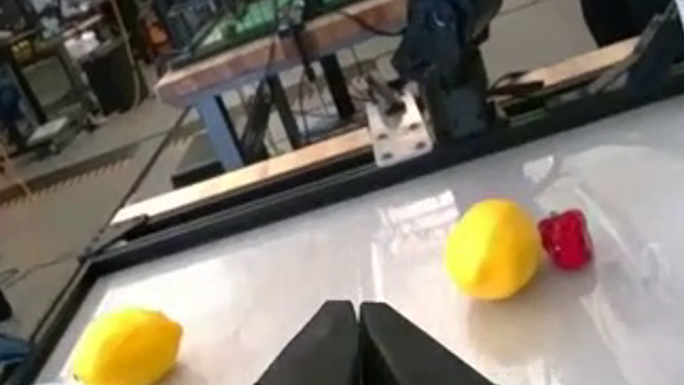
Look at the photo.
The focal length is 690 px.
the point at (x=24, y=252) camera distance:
334.7 cm.
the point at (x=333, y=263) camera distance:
49.7 cm.
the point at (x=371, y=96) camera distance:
73.4 cm.
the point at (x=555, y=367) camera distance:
33.0 cm.
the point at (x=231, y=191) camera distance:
67.0 cm.
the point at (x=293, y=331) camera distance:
43.5 cm.
